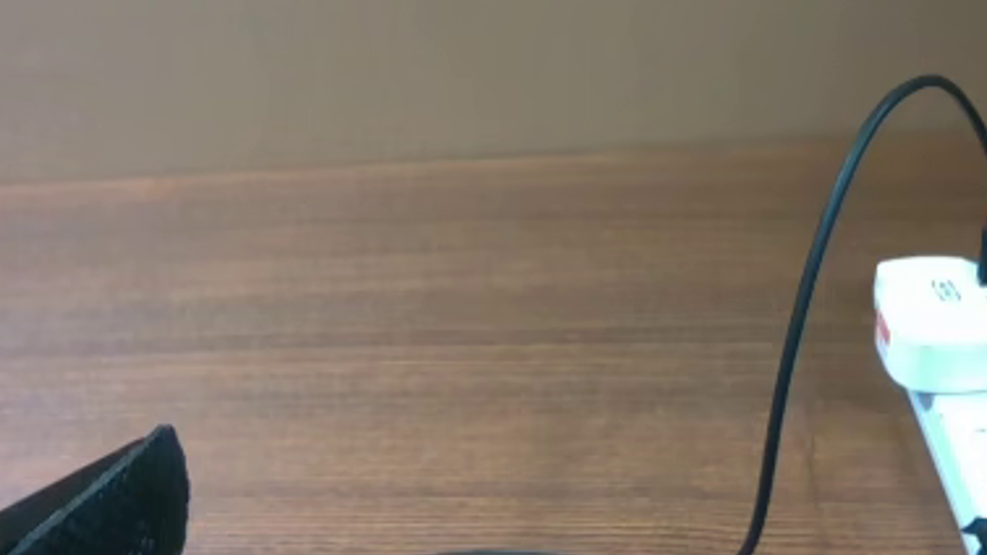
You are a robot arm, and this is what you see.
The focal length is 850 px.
Please report the distance between the fingertips and the white adapter located at (975, 341). (in mm) Roughly is fine. 274 millimeters
